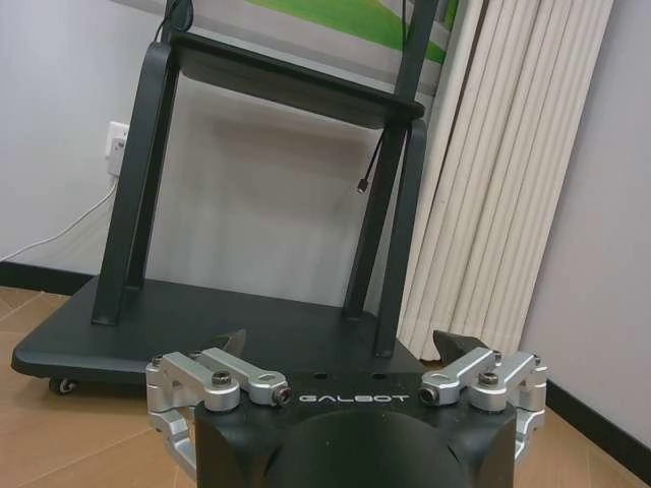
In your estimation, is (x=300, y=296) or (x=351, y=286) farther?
(x=300, y=296)

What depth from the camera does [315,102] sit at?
84.2 cm

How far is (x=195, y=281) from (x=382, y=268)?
0.495m

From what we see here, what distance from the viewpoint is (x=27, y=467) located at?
1.536 ft

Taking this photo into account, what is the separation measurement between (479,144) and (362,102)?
1.141 ft

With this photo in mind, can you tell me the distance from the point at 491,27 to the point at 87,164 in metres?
0.989

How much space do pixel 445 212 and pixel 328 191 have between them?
0.301 m

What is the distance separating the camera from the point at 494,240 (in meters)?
1.001

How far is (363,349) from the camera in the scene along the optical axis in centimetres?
82.8

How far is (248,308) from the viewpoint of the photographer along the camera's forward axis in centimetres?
91.5

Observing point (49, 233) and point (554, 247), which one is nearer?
point (49, 233)

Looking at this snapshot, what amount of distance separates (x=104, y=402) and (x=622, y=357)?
99.6 cm

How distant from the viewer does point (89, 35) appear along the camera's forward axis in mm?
880

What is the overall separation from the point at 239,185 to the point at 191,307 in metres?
0.332

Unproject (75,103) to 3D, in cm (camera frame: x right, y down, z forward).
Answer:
(-55.8, -33.0, 90.1)

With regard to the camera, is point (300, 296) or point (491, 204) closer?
point (491, 204)

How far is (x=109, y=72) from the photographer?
2.959ft

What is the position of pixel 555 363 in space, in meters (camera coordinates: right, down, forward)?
(0.586, 0.289, 0.980)

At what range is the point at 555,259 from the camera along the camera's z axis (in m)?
1.031

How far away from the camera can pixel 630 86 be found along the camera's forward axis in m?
0.907

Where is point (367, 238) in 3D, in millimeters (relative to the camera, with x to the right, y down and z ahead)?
(115, -22, 967)
